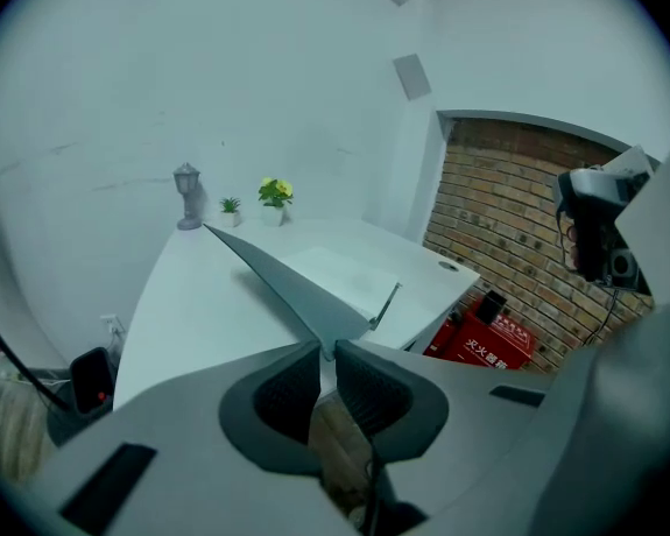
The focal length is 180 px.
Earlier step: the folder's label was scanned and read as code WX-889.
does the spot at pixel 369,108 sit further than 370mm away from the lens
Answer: Yes.
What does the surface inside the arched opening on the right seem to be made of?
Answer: Brick
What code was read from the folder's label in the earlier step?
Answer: The code read from the label was WX-889.
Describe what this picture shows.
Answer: A gripper holds a thin, pale sheet over a white table with a small lantern-shaped ornament and two potted plants near a wall.
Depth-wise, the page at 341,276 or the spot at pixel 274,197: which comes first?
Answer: page at 341,276
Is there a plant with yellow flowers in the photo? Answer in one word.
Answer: Yes
